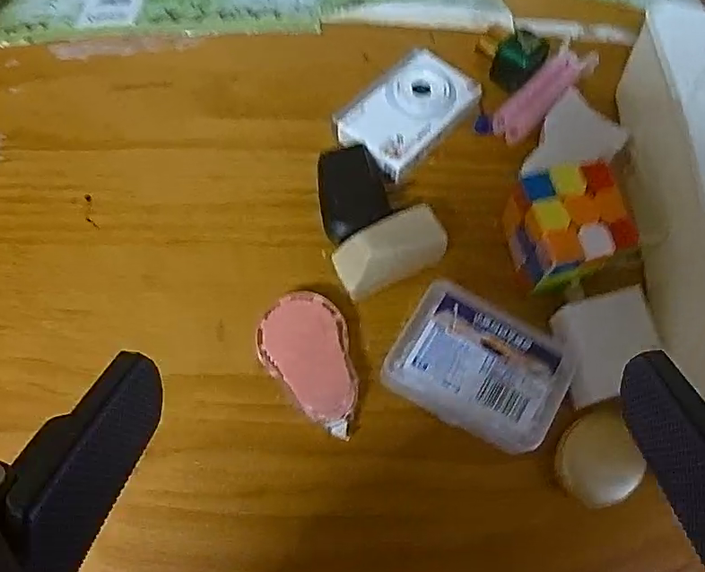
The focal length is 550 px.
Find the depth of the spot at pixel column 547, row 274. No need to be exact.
0.27 m.
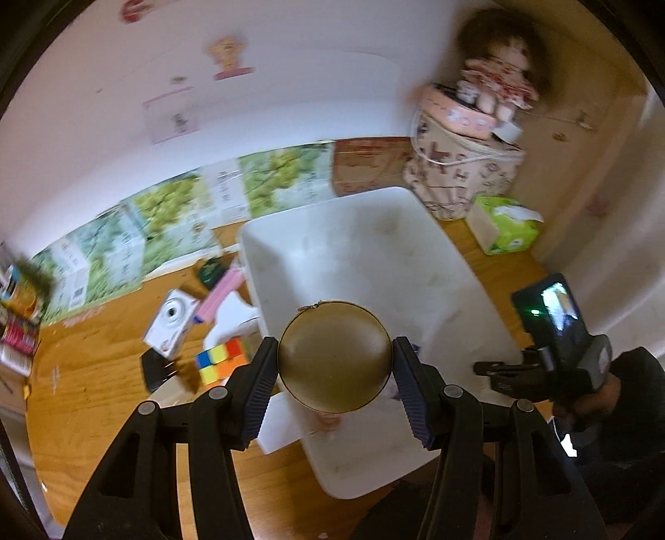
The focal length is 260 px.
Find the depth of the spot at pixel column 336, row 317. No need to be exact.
0.11 m.
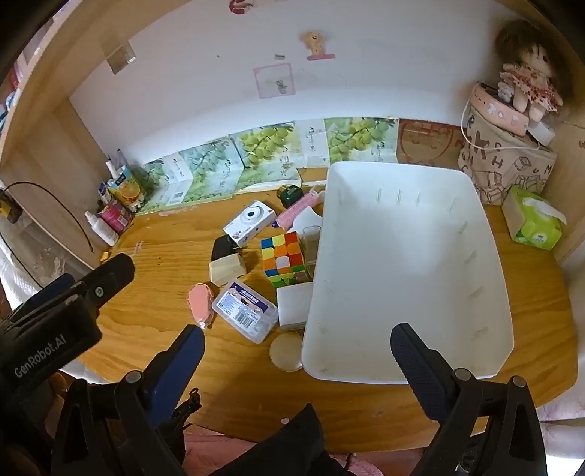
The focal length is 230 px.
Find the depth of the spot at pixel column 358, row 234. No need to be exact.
0.37 m.
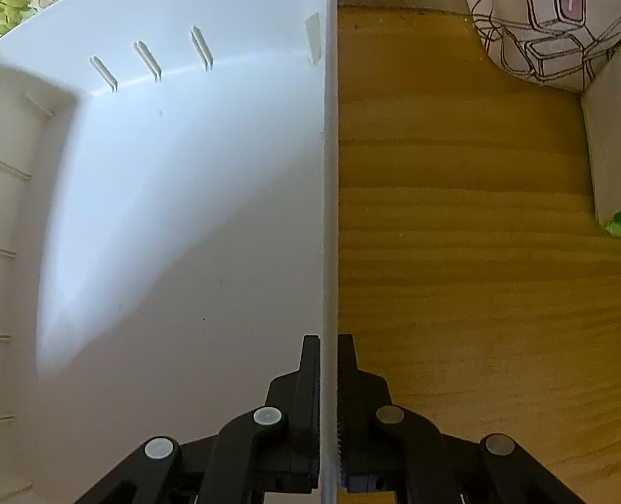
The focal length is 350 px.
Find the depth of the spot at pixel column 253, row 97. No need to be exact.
0.20 m.
